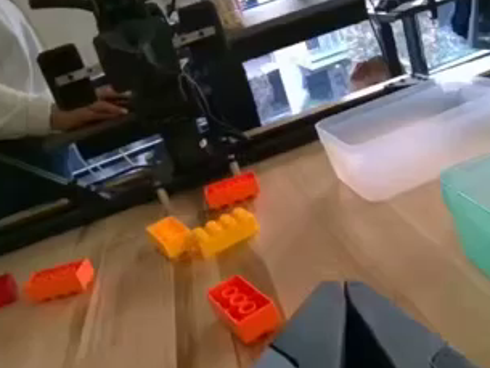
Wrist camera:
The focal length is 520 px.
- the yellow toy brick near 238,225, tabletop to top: 0.9 inches.
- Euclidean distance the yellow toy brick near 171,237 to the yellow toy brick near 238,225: 2.8 inches.
